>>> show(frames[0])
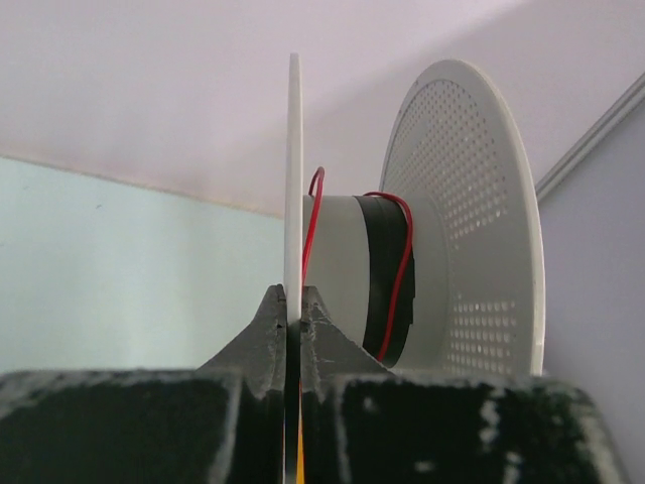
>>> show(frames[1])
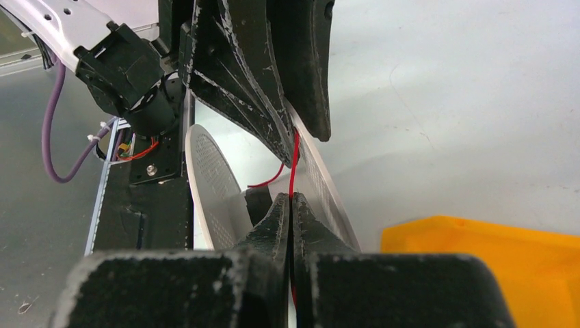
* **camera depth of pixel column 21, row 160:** 45.6 centimetres.
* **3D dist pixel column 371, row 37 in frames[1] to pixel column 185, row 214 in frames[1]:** 40.9 centimetres.
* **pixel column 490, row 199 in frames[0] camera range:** 13.5 centimetres.
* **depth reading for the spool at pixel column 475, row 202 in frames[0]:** 14.4 centimetres.
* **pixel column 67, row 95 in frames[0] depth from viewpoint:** 59.5 centimetres.
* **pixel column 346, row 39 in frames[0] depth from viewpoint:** 64.6 centimetres.
